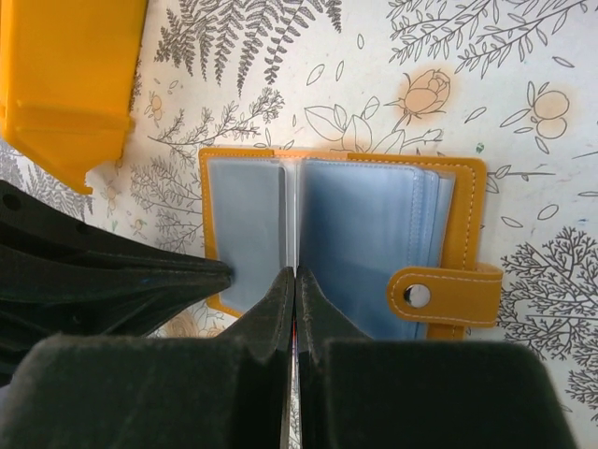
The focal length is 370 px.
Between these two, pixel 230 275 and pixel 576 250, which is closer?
pixel 576 250

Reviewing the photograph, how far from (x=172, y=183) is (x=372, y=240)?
0.159 metres

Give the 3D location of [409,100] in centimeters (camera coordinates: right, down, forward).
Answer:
(4.7, -5.4, 15.4)

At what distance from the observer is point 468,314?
0.133 m

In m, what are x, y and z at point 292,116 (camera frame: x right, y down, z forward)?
(-0.003, -0.058, 0.189)

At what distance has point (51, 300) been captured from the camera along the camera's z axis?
154 millimetres

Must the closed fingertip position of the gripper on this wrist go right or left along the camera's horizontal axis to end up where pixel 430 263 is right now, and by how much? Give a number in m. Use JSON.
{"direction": "right", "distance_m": 0.053}

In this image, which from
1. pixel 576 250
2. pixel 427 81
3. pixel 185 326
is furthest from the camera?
pixel 185 326

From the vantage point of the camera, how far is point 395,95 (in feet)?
0.516

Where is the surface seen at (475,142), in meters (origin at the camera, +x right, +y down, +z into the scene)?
(0.069, -0.033, 0.142)

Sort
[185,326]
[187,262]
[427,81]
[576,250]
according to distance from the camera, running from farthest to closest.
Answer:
[185,326]
[187,262]
[427,81]
[576,250]

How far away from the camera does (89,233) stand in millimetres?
182

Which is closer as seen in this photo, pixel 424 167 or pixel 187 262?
pixel 424 167

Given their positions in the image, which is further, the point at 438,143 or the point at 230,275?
the point at 230,275

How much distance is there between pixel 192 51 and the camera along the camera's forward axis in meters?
0.224

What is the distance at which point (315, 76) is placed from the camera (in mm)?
178

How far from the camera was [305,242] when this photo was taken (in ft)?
0.574

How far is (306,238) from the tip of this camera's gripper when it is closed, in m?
0.029

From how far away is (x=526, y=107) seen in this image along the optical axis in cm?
13.1

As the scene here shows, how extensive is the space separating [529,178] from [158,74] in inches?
8.97

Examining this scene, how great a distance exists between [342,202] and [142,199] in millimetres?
182

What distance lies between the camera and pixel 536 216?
5.28 inches

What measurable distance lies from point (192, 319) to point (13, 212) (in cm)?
13.6

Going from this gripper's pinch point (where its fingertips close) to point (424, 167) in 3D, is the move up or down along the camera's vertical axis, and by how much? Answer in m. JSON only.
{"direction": "up", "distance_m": 0.044}

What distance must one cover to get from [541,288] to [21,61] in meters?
0.273

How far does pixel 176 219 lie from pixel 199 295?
0.226 feet

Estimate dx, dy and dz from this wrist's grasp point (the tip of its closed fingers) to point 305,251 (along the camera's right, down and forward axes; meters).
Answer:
(0.004, -0.009, 0.027)
